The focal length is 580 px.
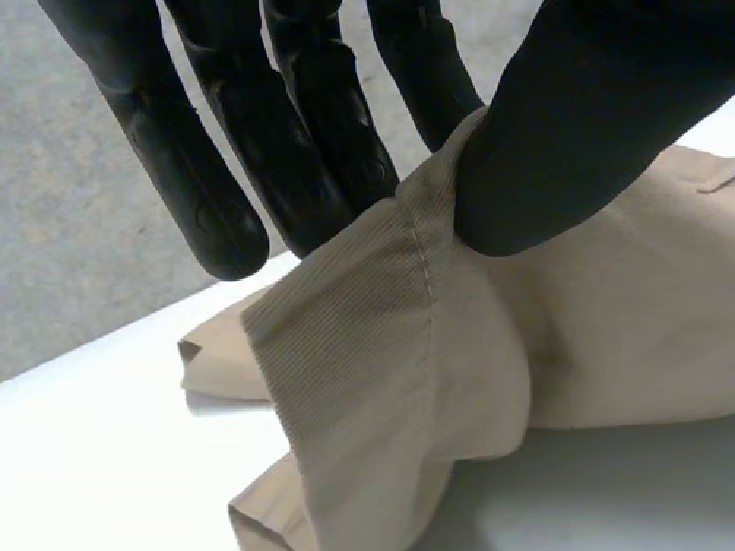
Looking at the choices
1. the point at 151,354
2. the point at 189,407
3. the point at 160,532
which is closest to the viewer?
the point at 160,532

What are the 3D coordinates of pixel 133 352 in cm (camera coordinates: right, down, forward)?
(-24.6, 8.1, 61.0)

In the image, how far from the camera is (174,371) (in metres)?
0.523

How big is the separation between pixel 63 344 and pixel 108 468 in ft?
1.218

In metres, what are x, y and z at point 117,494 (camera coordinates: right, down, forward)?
(-0.154, 0.136, 0.359)

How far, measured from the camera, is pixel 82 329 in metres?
0.711

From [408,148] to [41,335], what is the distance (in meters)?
0.526

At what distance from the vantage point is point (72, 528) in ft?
1.123

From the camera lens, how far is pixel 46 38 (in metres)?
0.634

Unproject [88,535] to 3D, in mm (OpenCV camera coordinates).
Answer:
(-158, 147, 329)

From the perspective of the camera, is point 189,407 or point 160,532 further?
point 189,407

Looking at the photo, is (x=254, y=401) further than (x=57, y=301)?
No

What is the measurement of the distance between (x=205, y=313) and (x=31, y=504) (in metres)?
0.295

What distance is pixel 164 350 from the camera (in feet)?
1.932

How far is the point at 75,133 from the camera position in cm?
66.4

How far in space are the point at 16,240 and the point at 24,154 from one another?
0.099m

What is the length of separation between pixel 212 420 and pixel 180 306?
0.340 m

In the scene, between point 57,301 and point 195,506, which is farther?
point 57,301

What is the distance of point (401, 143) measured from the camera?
79.9cm

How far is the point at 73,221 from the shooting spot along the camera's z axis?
2.242 ft

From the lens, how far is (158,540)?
304 mm

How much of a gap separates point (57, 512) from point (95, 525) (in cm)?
4.7

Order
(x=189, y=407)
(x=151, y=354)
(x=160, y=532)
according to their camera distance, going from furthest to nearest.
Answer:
1. (x=151, y=354)
2. (x=189, y=407)
3. (x=160, y=532)
